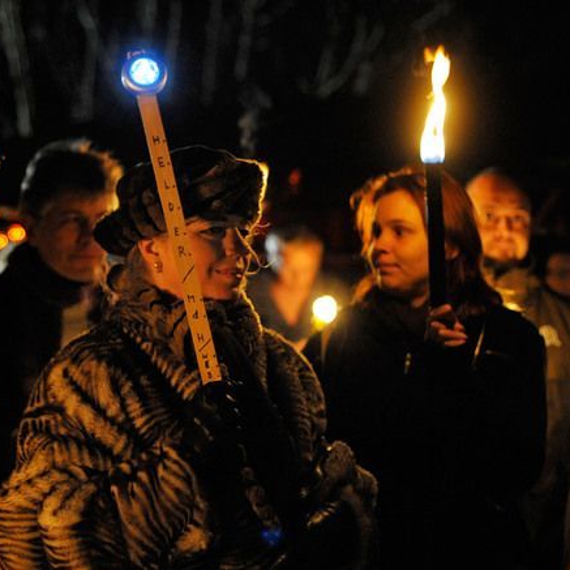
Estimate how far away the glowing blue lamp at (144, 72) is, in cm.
210.5
